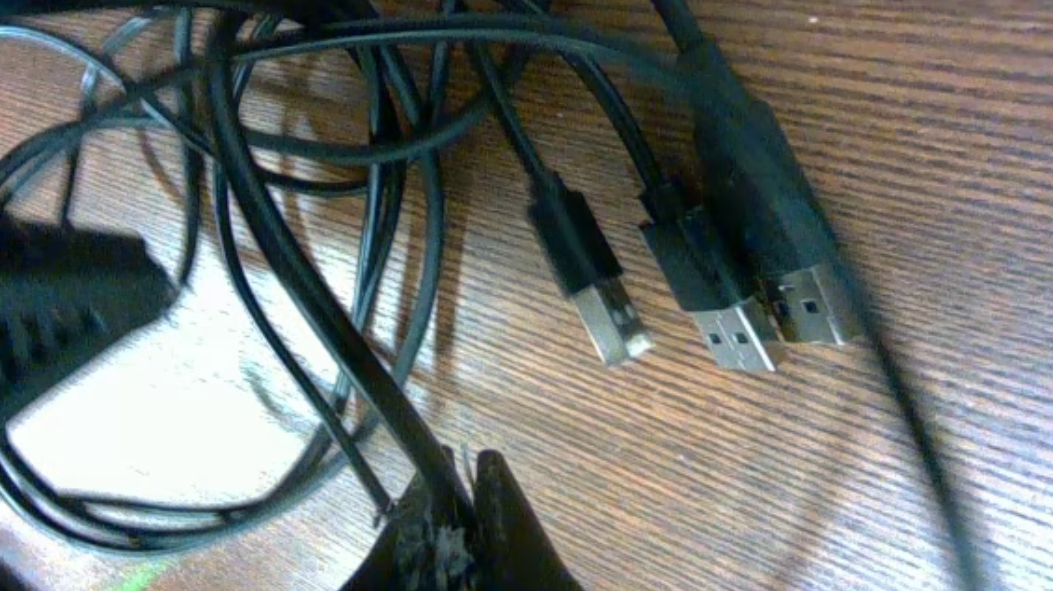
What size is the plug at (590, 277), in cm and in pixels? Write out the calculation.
True span ≈ 3.4 cm
Endpoints: (540, 183), (632, 356)
Span in the image = √((632 − 540)² + (356 − 183)²) = 196 px
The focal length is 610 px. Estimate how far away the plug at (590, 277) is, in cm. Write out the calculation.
Distance from the camera = focal length × true span / span in the image = 610 × 3.4 / 196 = 10.6 cm
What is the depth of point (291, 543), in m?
0.185
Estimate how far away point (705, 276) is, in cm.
9.7
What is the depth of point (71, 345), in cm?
12.5
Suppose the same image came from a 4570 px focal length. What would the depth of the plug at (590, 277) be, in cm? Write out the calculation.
Distance from the camera = focal length × true span / span in the image = 4570 × 3.4 / 196 = 79.3 cm
